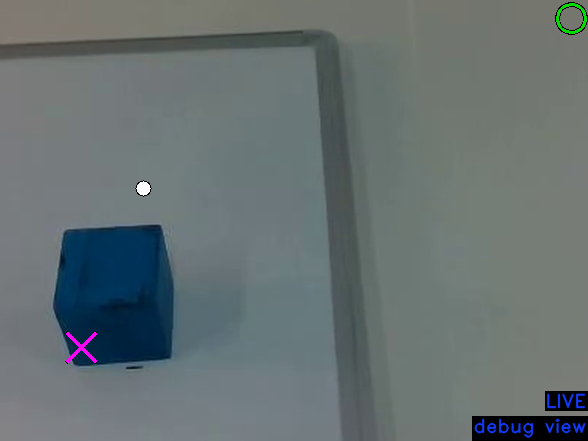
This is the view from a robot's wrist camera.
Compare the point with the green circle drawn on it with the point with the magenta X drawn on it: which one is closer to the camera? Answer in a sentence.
That's the point with the magenta X drawn on it.
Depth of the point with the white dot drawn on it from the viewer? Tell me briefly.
54.4 cm.
